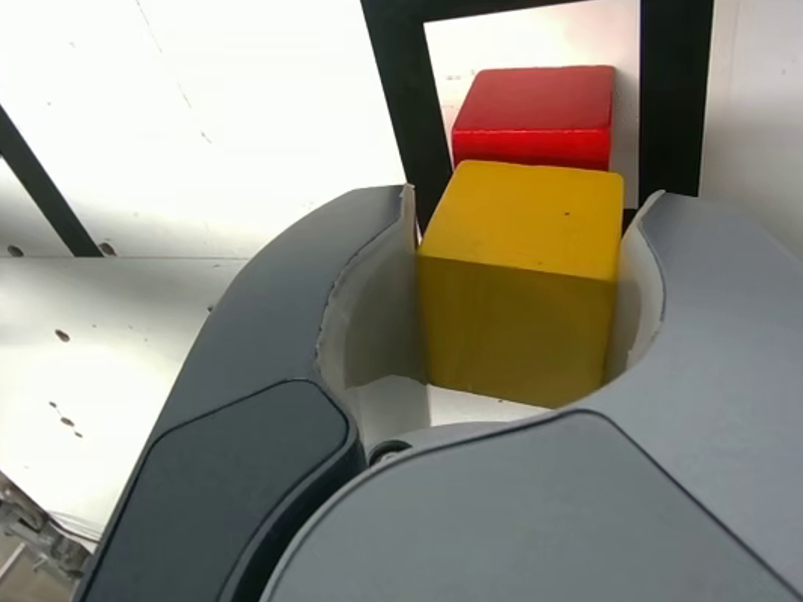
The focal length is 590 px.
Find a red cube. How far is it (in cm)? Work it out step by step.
Pixel: (540, 116)
Edge pixels: (459, 114), (611, 118)
Apparent size = √((611 - 459)² + (118 - 114)²) = 152 px
Physical size ≈ 3.8 cm
Depth = focal length × physical size / apparent size = 590 × 3.8 / 152 = 14.8 cm
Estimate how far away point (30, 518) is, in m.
2.771
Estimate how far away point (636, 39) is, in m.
0.165
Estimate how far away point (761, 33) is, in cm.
15.5
